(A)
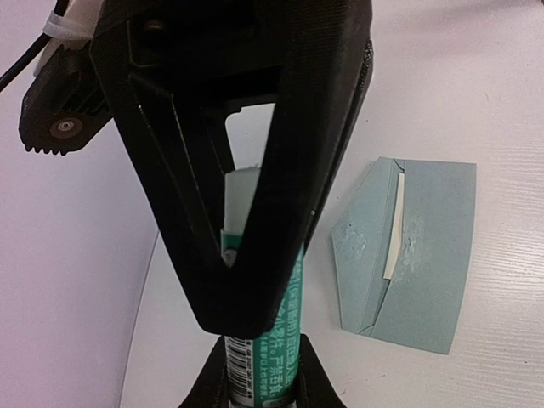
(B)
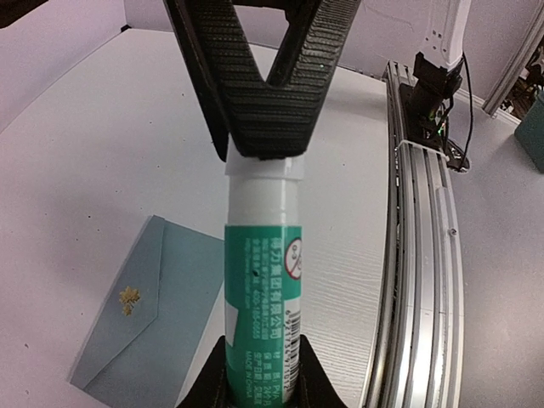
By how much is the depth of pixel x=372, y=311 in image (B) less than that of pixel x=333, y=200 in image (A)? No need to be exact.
8 cm
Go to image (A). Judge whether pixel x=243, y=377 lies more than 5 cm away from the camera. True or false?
true
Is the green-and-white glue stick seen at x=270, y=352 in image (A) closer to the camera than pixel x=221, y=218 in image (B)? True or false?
true
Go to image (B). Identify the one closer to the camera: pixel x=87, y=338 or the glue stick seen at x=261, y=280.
the glue stick seen at x=261, y=280
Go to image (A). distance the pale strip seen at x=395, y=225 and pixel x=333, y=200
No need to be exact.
9 cm
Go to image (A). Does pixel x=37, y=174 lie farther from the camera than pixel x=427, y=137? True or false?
true
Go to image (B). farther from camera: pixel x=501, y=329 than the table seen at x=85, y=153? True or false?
false
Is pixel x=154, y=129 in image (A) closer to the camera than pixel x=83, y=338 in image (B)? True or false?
true
